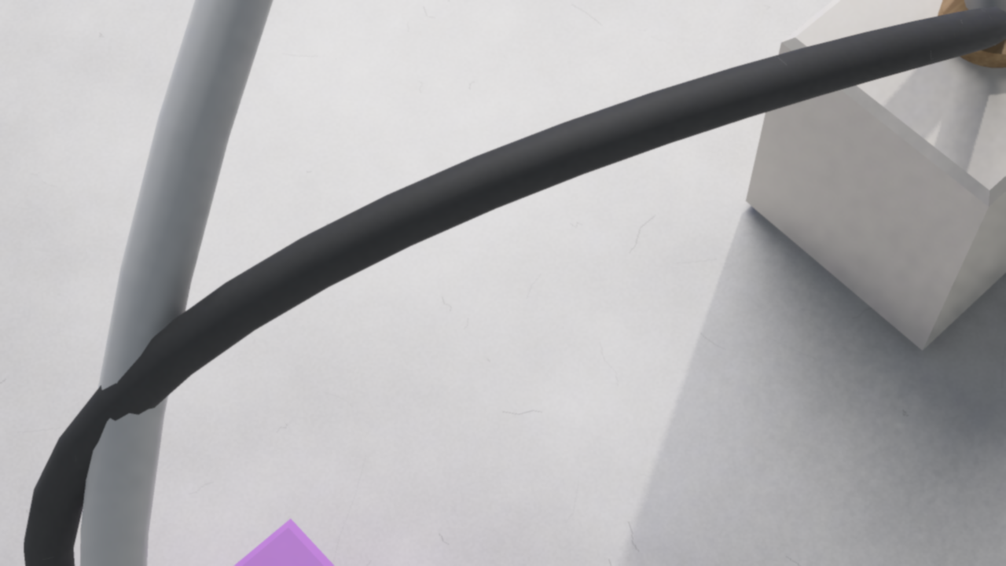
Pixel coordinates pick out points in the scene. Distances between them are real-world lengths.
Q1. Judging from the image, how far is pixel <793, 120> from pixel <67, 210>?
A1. about 0.185 m

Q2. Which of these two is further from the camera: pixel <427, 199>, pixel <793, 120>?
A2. pixel <793, 120>

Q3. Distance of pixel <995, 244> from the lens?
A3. about 0.391 m

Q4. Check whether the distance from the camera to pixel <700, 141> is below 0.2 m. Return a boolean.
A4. false

